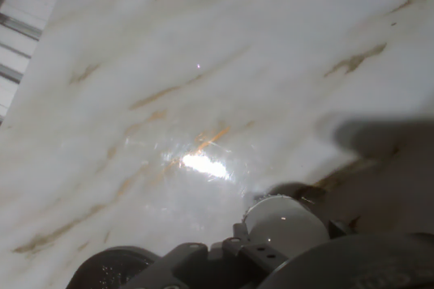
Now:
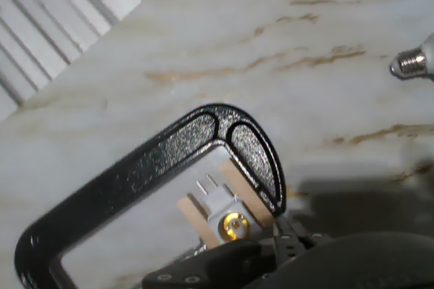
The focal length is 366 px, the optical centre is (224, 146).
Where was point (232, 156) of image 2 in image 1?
out of view
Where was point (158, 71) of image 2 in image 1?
[26, 242]
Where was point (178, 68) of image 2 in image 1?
[45, 229]
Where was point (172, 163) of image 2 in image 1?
out of view
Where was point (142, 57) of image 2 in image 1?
[4, 233]
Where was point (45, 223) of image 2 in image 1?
out of view
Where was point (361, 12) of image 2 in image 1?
[207, 87]
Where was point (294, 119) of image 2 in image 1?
[189, 231]
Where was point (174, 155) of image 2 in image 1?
out of view
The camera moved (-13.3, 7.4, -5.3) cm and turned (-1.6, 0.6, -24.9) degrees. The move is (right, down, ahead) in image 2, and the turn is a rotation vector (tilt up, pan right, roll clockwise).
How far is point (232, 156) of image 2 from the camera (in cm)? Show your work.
Match in image 1: out of view, so can't triangulate
Estimated depth ≈ 36.9 cm
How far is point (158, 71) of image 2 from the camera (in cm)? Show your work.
Match in image 1: (26, 242)
Lens distortion: small
With the camera's turn undone = (26, 242) rotated by (1.6, -0.6, 24.9) degrees = (2, 139)
Shift in x = 2 − 158 = -156 px
Pixels from centre = 2 − 224 = -222 px
Depth = (focal length × move right − pixels from centre × move ahead) / shift = (366 × (-13.3) − (-222) × (-5.3)) / (-156) = (-4867.8 − 1176.6) / (-156) = -6044.4 / (-156) = 38.7 cm
